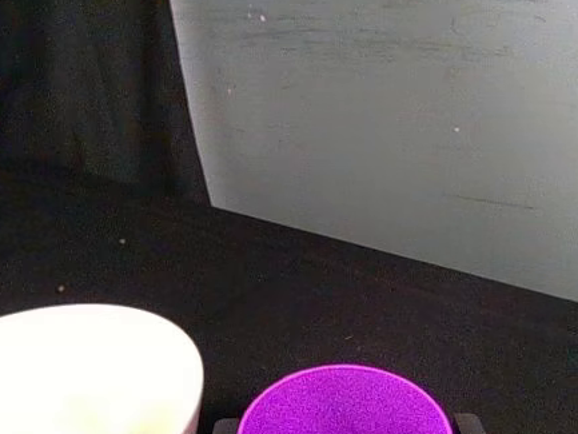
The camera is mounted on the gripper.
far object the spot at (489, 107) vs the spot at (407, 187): the spot at (407, 187)
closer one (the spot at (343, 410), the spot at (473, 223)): the spot at (343, 410)
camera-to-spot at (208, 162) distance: 100 cm
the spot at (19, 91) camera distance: 81 cm
